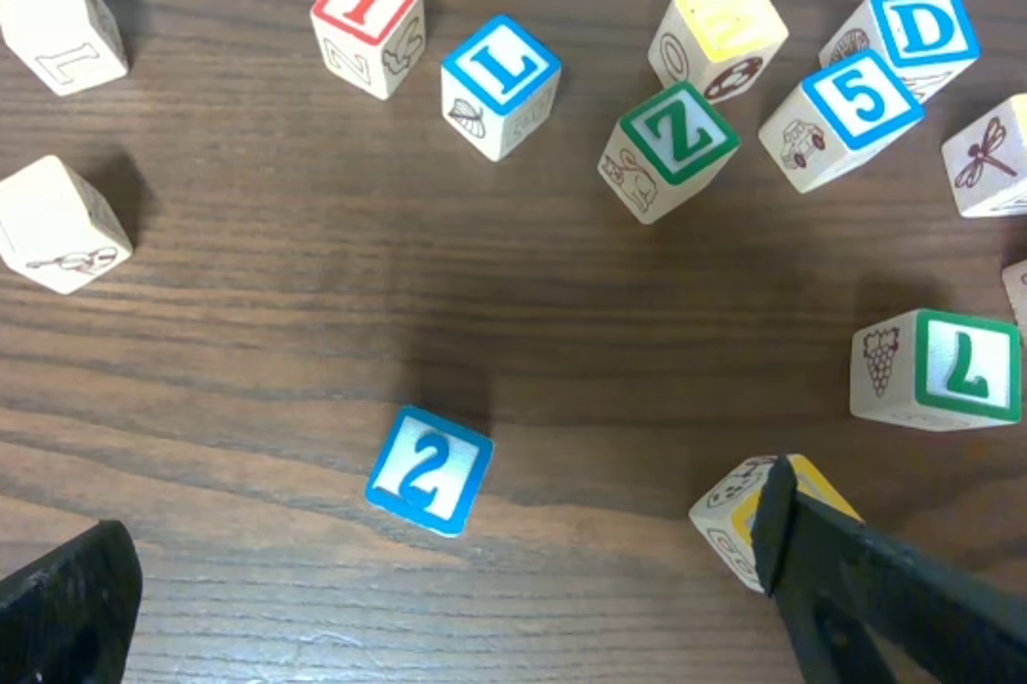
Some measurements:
Operator: Planning a pinch grasp on the block at column 501, row 75: how wide is it? Give it in inches.
Robot: 1.6 inches
Operator: Along the viewing direction, how far away is the block at column 501, row 75? Give it in inches.
Robot: 8.1 inches
